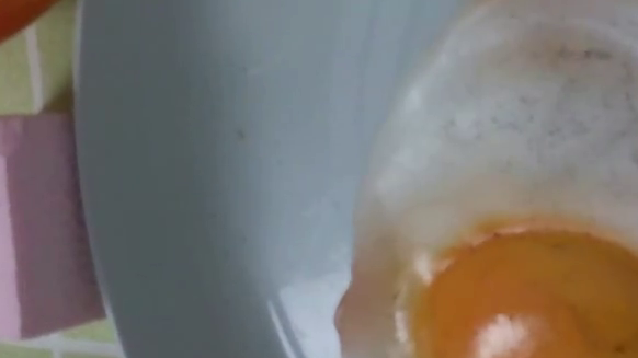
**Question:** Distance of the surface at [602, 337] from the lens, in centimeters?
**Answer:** Approximately 11.1 cm.

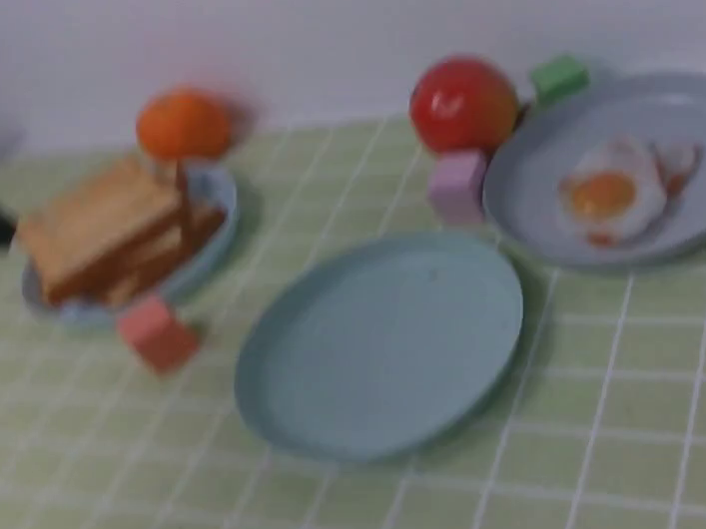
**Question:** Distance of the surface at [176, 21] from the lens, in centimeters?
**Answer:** Approximately 78.5 cm.

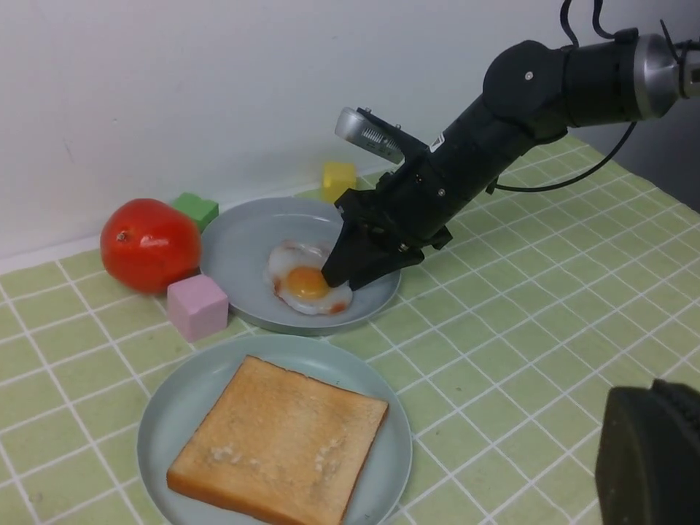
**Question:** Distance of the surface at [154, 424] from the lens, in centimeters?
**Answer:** Approximately 48.9 cm.

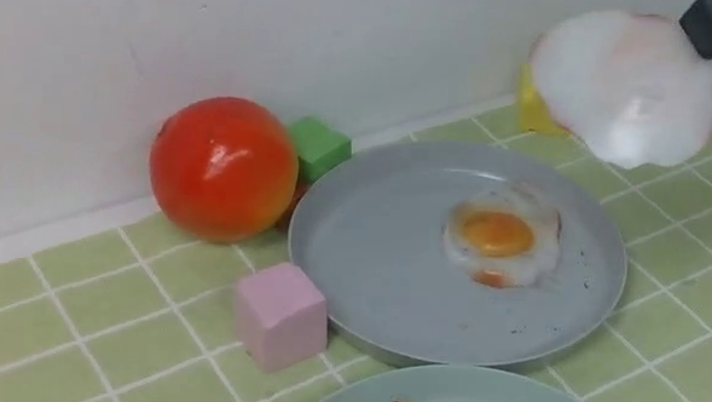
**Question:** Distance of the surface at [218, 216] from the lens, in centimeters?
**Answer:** Approximately 59.4 cm.

